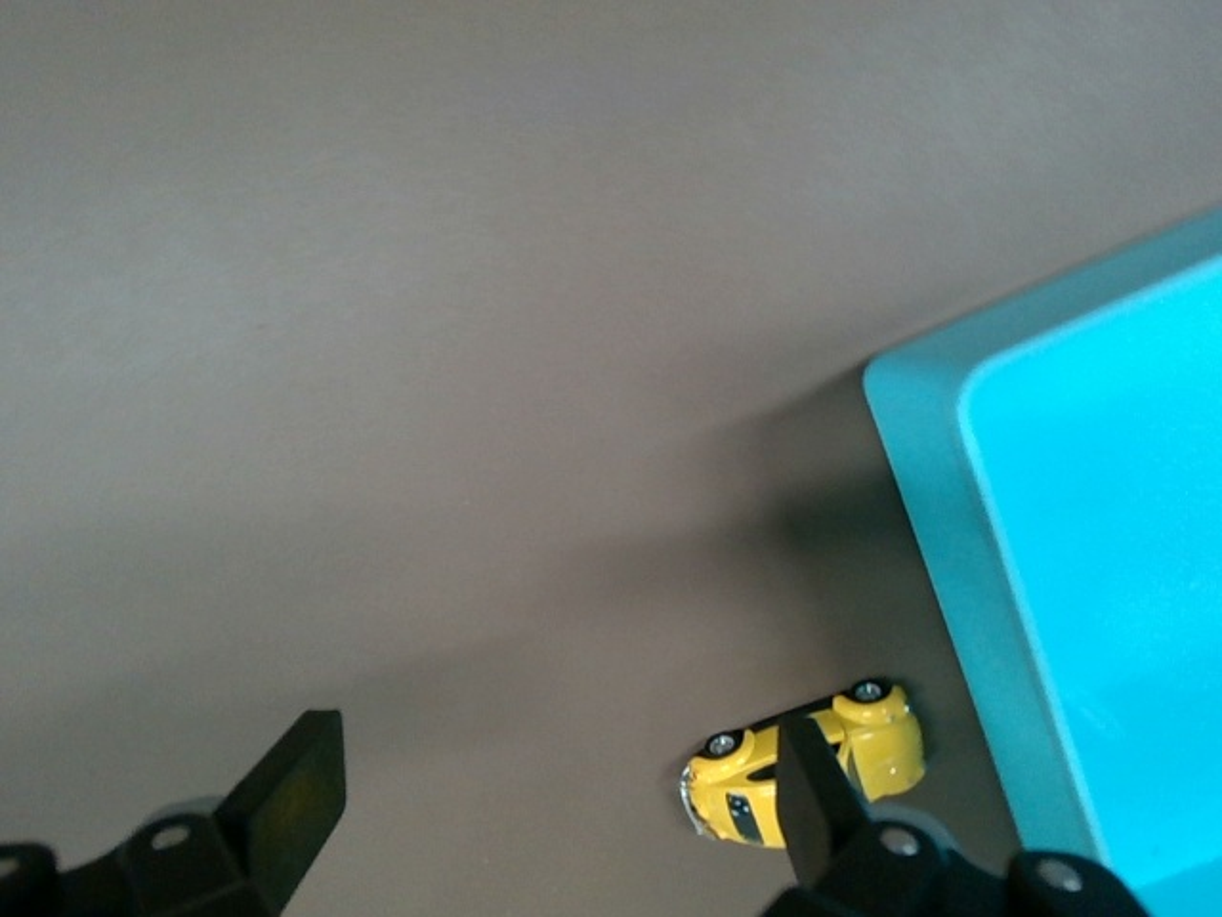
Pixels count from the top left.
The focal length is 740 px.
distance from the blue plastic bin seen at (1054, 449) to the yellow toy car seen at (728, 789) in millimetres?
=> 200 mm.
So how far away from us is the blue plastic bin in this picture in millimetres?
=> 311 mm.
